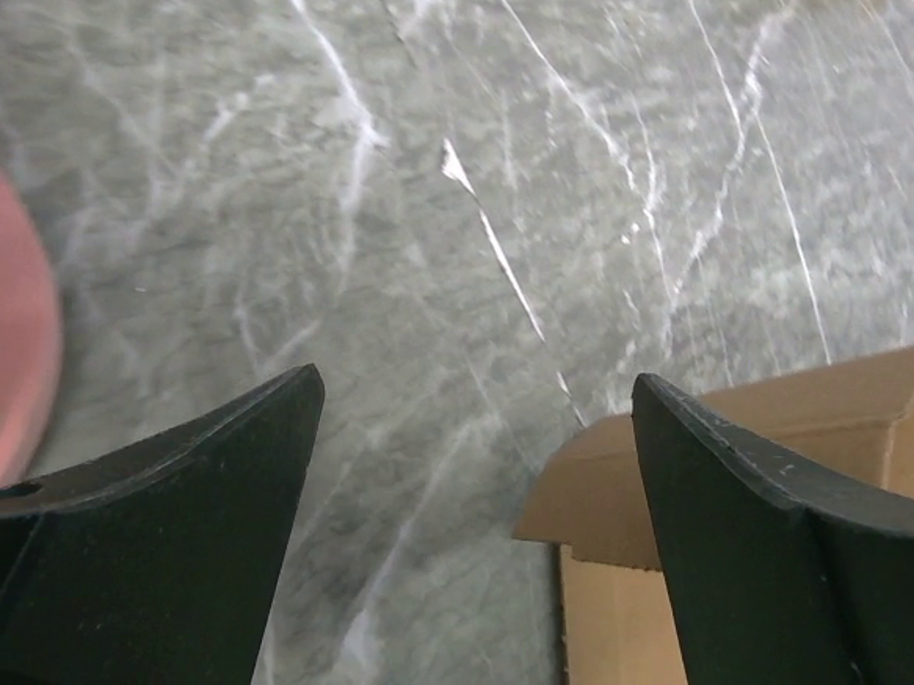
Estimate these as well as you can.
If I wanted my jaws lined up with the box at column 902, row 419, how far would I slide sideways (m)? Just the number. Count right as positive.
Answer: 0.085
